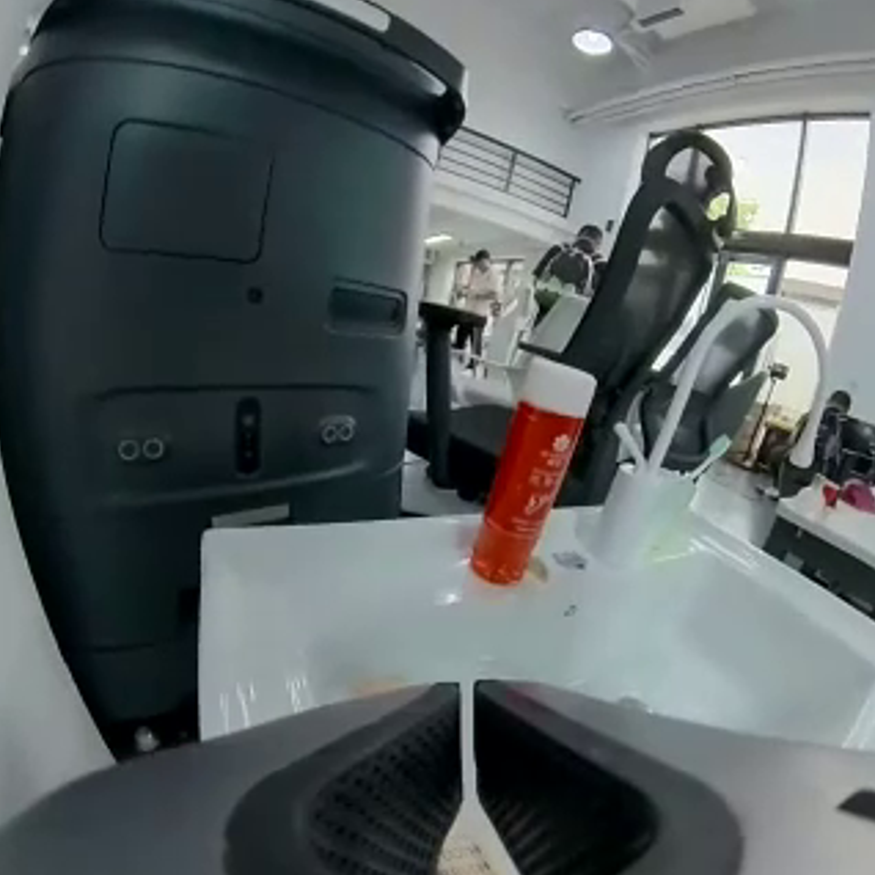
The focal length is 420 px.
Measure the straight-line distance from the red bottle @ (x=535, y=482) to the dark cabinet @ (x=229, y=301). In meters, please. Estimated: 0.348 meters.
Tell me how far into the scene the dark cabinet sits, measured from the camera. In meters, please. 0.368 meters, roughly.
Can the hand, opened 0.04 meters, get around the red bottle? No.
